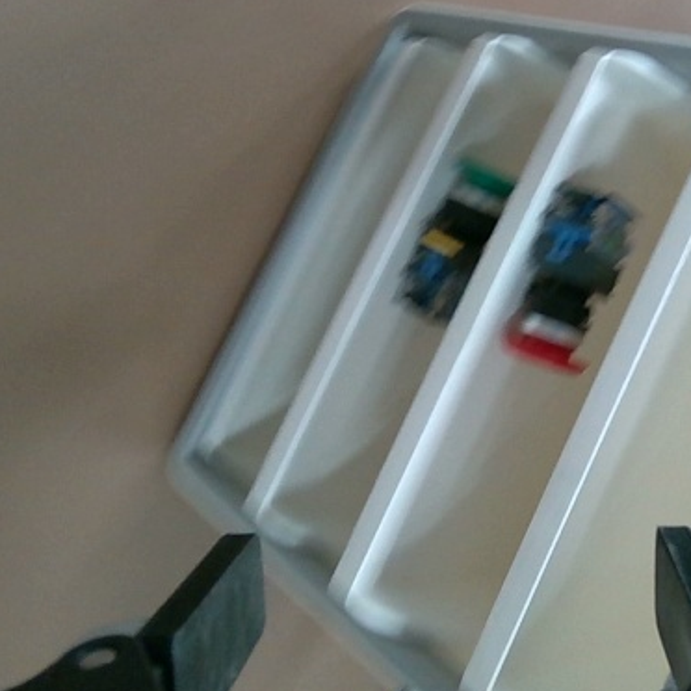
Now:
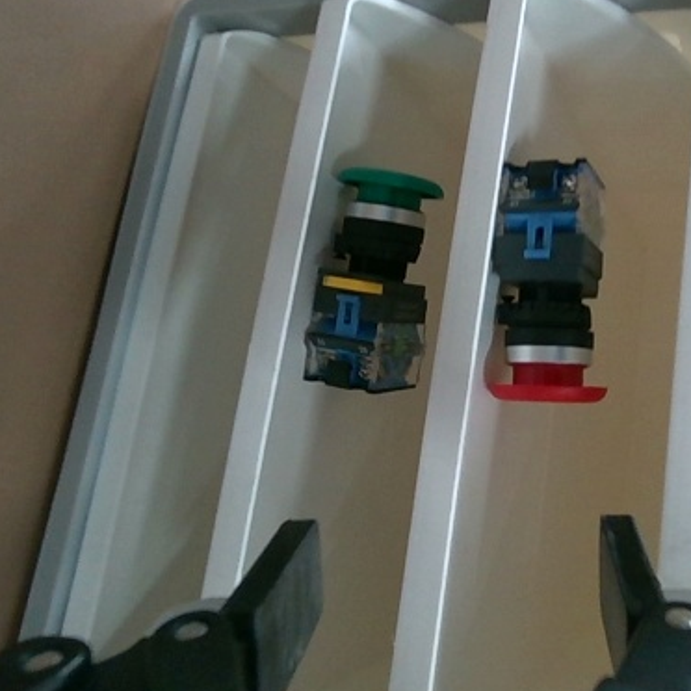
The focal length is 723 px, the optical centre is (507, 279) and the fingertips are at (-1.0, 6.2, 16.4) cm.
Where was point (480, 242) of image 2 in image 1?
[516, 239]
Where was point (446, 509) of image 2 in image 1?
[432, 415]
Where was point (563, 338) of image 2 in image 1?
[561, 325]
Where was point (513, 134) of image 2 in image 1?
[576, 165]
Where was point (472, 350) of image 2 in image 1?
[479, 316]
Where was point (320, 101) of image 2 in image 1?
[450, 111]
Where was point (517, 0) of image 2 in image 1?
[589, 73]
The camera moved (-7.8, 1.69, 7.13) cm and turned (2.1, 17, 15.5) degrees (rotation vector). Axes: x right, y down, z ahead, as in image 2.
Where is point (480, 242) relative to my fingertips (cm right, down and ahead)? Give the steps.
Same point in image 1: (516, 239)
Lens distortion: small
With the camera's turn undone = (516, 239) rotated by (-2.1, -17, -15.5) degrees = (291, 293)
Shift in x = 291 - 480 = -189 px
Pixels from centre = 291 - 507 = -216 px
Depth = (focal length · move right - pixels from centre · move ahead) / shift = (723 · (-7.8) - (-216) · 7.13) / (-189) = (-5639.4 - (-1540.08)) / (-189) = -4099.32 / (-189) = 21.7 cm
Right of the camera = (x - centre x) · depth / focal length = (480 - 507) · 21.7 / 723 = -0.8 cm
Down from the camera = (y - centre y) · depth / focal length = (242 - 279) · 21.7 / 723 = -1.1 cm
From the fingertips = (right, down, depth) - fingertips = (-0.8, -1.1, 21.7) - (-1.0, 6.2, 16.4) = (0.2, -7.3, 5.3) cm
Is that point where the fingertips would close? no
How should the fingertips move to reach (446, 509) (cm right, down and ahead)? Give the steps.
Same point in image 1: (432, 415)
Lens distortion: small
With the camera's turn undone = (432, 415) rotated by (-2.1, -17, -15.5) degrees = (250, 500)
Shift in x = 250 - 446 = -196 px
Pixels from centre = 250 - 507 = -257 px
Depth = (focal length · move right - pixels from centre · move ahead) / shift = (723 · (-7.8) - (-257) · 7.13) / (-196) = (-5639.4 - (-1832.41)) / (-196) = -3806.99 / (-196) = 19.4 cm
Right of the camera = (x - centre x) · depth / focal length = (446 - 507) · 19.4 / 723 = -1.6 cm
Down from the camera = (y - centre y) · depth / focal length = (509 - 279) · 19.4 / 723 = 6.2 cm
From the fingertips = (right, down, depth) - fingertips = (-1.6, 6.2, 19.4) - (-1.0, 6.2, 16.4) = (-0.6, 0.0, 3.0) cm
Is that point where the fingertips would close? no
